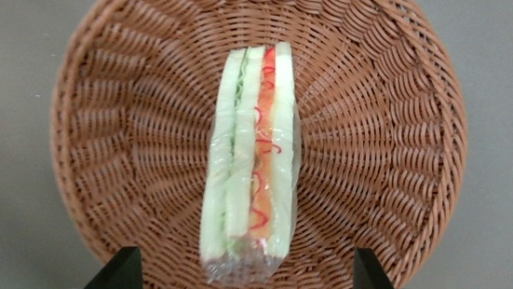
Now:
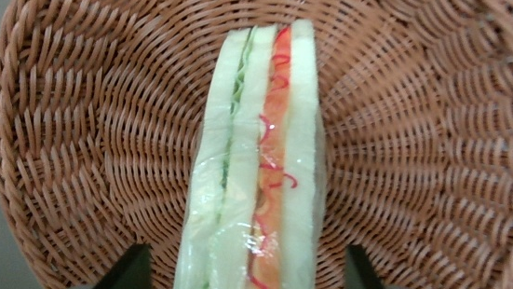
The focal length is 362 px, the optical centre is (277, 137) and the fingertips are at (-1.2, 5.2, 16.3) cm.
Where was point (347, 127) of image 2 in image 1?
[318, 119]
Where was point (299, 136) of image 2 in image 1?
[282, 120]
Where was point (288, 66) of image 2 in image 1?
[273, 74]
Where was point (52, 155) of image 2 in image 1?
[95, 145]
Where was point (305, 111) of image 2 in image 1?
[286, 104]
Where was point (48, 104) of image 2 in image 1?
[95, 106]
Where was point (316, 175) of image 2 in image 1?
[294, 145]
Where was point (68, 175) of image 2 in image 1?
[106, 162]
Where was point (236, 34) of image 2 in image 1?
[235, 52]
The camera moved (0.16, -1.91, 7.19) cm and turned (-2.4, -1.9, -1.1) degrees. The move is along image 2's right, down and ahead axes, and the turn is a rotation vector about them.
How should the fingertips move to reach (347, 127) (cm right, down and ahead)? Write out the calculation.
Same point in image 1: (318, 119)
Lens distortion: small
With the camera's turn undone = (318, 119) rotated by (2.4, 1.9, 1.1) degrees = (331, 105)
Parallax in y = 105 − 127 = -22 px
Pixels from centre = 105 − 137 = -32 px
Depth = (focal length × move down − pixels from centre × move ahead) ÷ parallax = (362 × (-1.91) − (-32) × 7.19) ÷ (-22) = (-691.42 − (-230.08)) ÷ (-22) = -461.34 ÷ (-22) = 21.0 cm
Right of the camera = (x − centre x) × depth ÷ focal length = (347 − 277) × 21.0 ÷ 362 = 4.1 cm
Down from the camera = (y − centre y) × depth ÷ focal length = (127 − 137) × 21.0 ÷ 362 = -0.6 cm
Offset = (right, down, depth) − fingertips = (4.1, -0.6, 21.0) − (-1.2, 5.2, 16.3) = (5.3, -5.8, 4.7) cm
Between the fingers? no
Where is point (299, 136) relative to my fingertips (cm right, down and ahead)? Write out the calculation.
Same point in image 1: (282, 120)
Lens distortion: small
With the camera's turn undone = (282, 120) rotated by (2.4, 1.9, 1.1) degrees = (295, 105)
Parallax in y = 105 − 136 = -31 px
Pixels from centre = 105 − 137 = -32 px
Depth = (focal length × move down − pixels from centre × move ahead) ÷ parallax = (362 × (-1.91) − (-32) × 7.19) ÷ (-31) = (-691.42 − (-230.08)) ÷ (-31) = -461.34 ÷ (-31) = 14.9 cm
Right of the camera = (x − centre x) × depth ÷ focal length = (299 − 277) × 14.9 ÷ 362 = 0.9 cm
Down from the camera = (y − centre y) × depth ÷ focal length = (136 − 137) × 14.9 ÷ 362 = 0.0 cm
Offset = (right, down, depth) − fingertips = (0.9, 0.0, 14.9) − (-1.2, 5.2, 16.3) = (2.1, -5.2, -1.4) cm
Between the fingers? no
